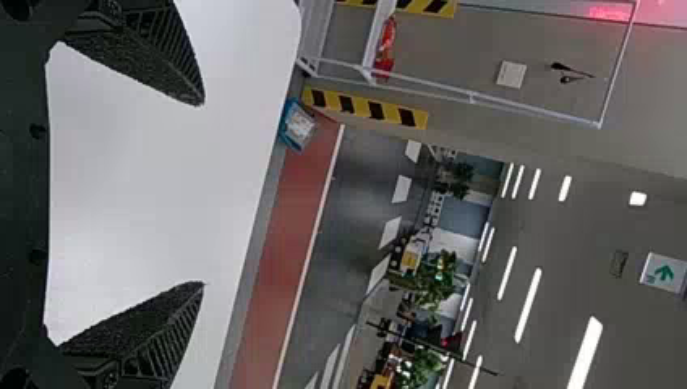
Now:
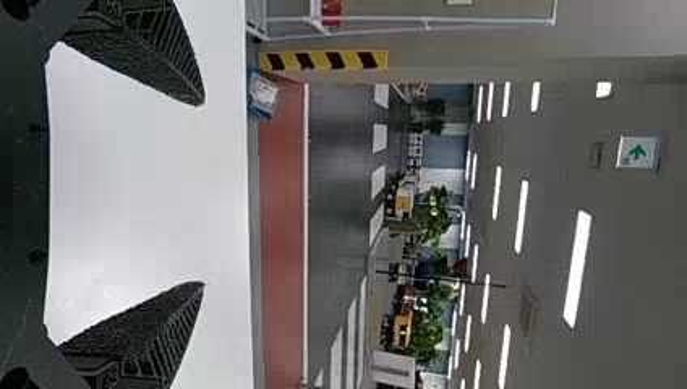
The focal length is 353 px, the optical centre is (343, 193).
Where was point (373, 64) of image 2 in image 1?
[411, 122]
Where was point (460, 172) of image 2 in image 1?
[474, 242]
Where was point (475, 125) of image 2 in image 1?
[498, 199]
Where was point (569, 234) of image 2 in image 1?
[577, 339]
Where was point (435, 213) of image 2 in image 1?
[439, 277]
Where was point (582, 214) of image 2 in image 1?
[593, 322]
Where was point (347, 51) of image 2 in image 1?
[389, 104]
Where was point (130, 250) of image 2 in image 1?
[102, 287]
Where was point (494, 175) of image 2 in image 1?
[508, 255]
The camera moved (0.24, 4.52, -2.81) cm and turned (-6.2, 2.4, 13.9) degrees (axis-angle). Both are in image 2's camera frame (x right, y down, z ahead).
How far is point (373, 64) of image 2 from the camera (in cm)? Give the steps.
Match in image 1: (411, 122)
Lens distortion: small
Without the rotation = (411, 122) rotated by (6.2, -2.4, -13.9) degrees = (374, 69)
Parallax in y = 69 - 64 = 5 px, too small to triangulate
Estimated depth: about 200.6 cm
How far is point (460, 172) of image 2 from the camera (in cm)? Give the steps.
Match in image 1: (474, 242)
Lens distortion: small
Without the rotation = (474, 242) rotated by (6.2, -2.4, -13.9) degrees = (460, 173)
Parallax in y = 173 - 172 = 1 px, too small to triangulate
Estimated depth: about 1156.9 cm
